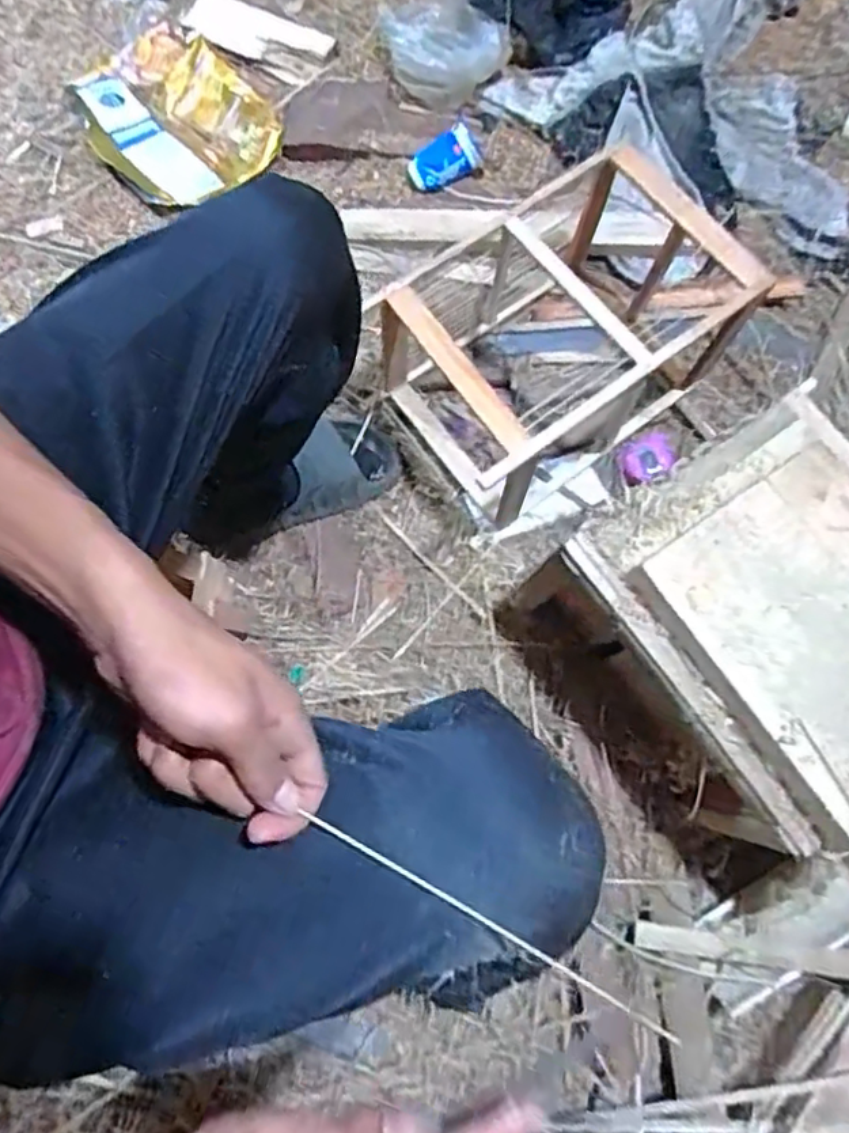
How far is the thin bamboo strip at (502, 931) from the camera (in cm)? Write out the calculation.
Edge pixels: (296, 810), (674, 1039)
Real size ≈ 19.8 cm
Size in the image = sqrt((674 - 296)^2 + (1039 - 810)^2) = 442 px
Focal length ≈ 780 px
Depth = focal length * real size / size in the image = 780 * 19.8 / 442 = 34.9 cm
